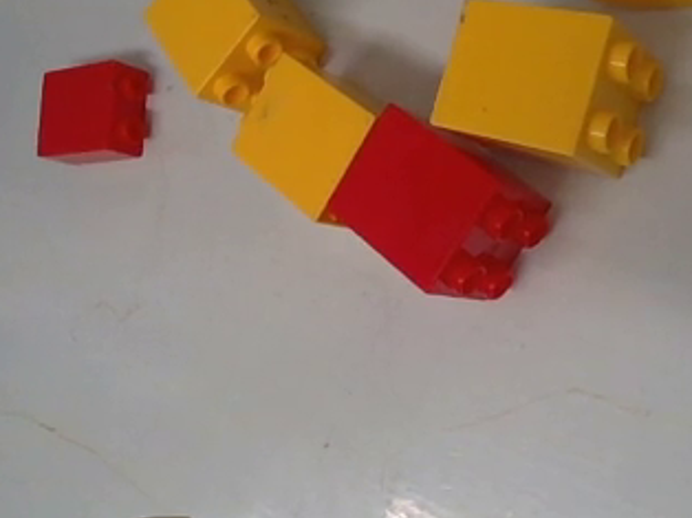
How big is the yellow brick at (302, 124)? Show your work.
Physical size ≈ 3.1 cm
Edge pixels: (269, 184), (327, 82)
Apparent size = √((327 − 269)² + (184 − 82)²) = 117 px
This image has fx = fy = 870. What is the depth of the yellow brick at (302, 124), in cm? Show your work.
Distance from the camera = focal length × physical size / apparent size = 870 × 3.1 / 117 = 23.1 cm
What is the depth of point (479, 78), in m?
0.20
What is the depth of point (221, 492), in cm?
27.1
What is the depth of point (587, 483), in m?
0.21
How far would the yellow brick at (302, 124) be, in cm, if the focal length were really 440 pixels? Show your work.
Distance from the camera = focal length × physical size / apparent size = 440 × 3.1 / 117 = 11.7 cm
